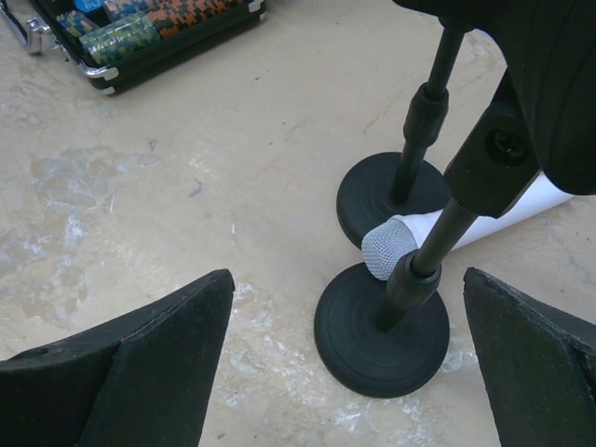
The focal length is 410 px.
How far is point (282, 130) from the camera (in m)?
0.411
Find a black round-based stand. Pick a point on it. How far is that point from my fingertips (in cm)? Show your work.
Where the fingertips would meet: at (345, 300), depth: about 14.8 cm
Black round-based stand: at (379, 362), depth: about 30.5 cm
Forward = object depth - fingertip depth = 30.5 - 14.8 = 15.7 cm
Right of the fingertips: about 2.4 cm
Down from the fingertips: about 7.5 cm
Straight-line distance = sqrt(forward^2 + right^2 + down^2) = sqrt(15.7^2 + 2.4^2 + 7.5^2) = 17.6 cm
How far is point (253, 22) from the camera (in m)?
0.469
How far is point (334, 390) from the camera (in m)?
0.311
